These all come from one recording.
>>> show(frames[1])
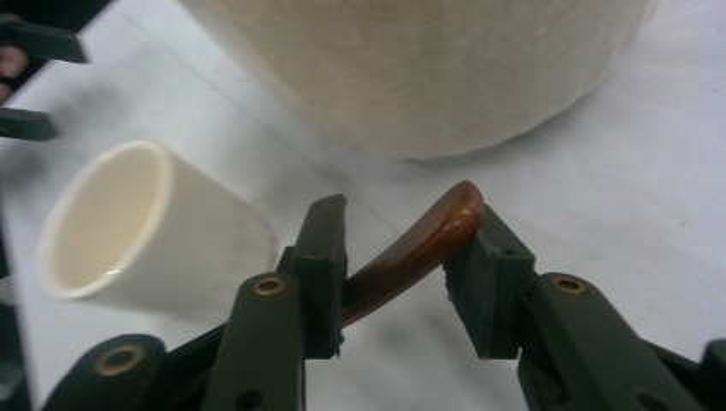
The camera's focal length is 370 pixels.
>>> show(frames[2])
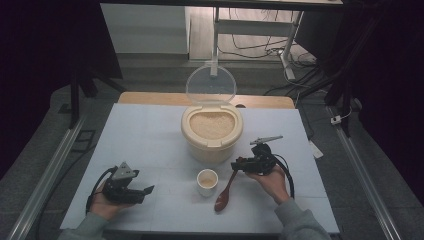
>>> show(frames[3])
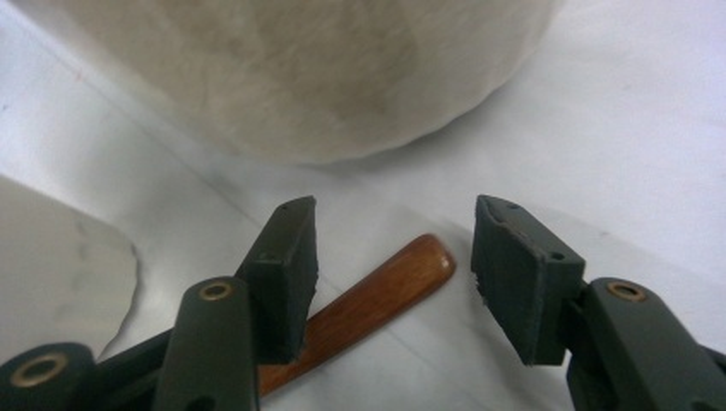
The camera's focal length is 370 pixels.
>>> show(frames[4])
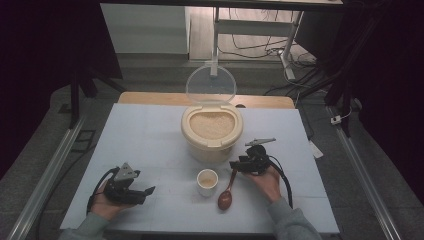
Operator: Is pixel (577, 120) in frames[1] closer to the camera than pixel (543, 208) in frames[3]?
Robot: Nope.
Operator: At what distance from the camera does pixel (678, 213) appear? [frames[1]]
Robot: 12.2 centimetres.
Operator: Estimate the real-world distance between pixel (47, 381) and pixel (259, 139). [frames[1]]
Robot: 18.3 centimetres.
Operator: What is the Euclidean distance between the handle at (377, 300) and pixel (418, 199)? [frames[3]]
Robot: 3.8 centimetres.
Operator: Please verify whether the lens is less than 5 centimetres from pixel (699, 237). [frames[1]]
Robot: Nope.
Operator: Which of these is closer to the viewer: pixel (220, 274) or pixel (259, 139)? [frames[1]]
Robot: Pixel (220, 274).
